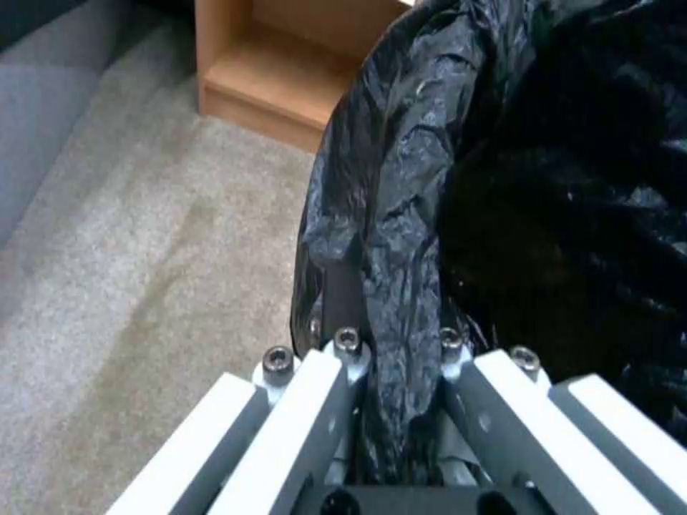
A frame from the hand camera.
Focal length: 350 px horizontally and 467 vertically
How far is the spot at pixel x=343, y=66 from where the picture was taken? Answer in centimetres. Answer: 85.8 cm
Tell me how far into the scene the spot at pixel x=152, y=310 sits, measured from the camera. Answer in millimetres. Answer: 470 mm
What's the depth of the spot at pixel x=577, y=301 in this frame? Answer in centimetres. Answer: 22.0 cm
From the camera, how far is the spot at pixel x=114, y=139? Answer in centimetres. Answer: 62.2 cm
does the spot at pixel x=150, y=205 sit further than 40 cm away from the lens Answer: yes
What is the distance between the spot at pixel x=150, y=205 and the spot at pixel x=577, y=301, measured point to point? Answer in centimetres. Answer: 57.8 cm
